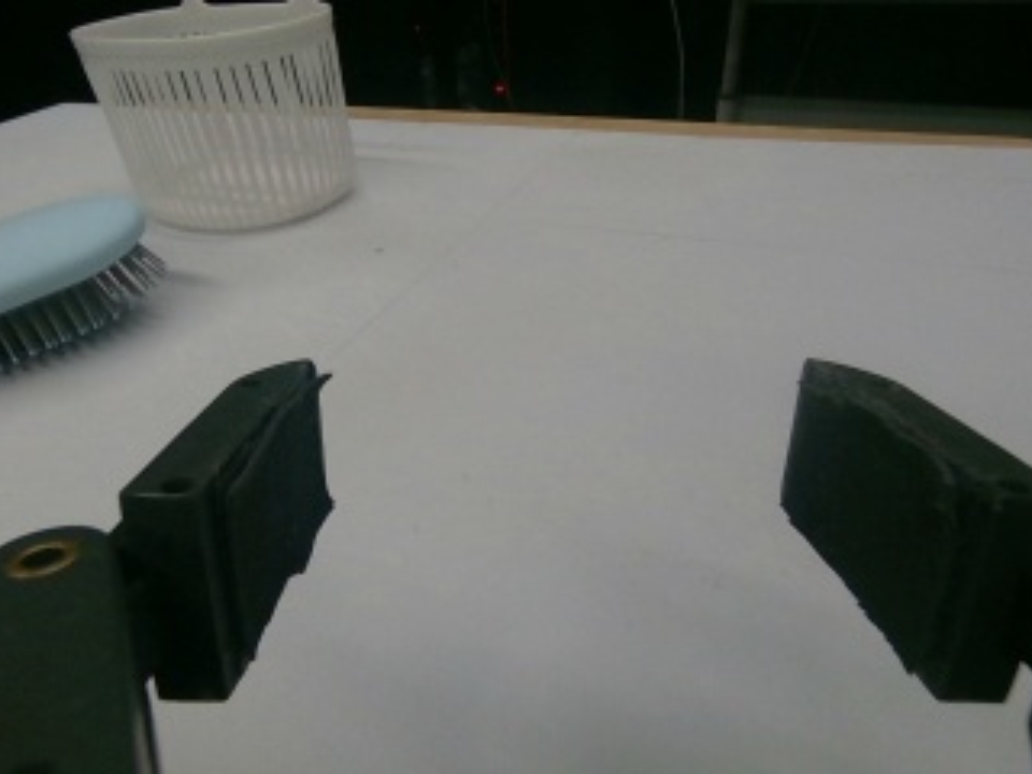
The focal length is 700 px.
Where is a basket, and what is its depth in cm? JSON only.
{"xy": [217, 82], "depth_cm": 31.4}
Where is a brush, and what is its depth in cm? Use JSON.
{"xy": [4, 295], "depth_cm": 24.9}
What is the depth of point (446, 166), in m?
0.42
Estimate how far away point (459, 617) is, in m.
0.16
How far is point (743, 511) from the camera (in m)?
0.18
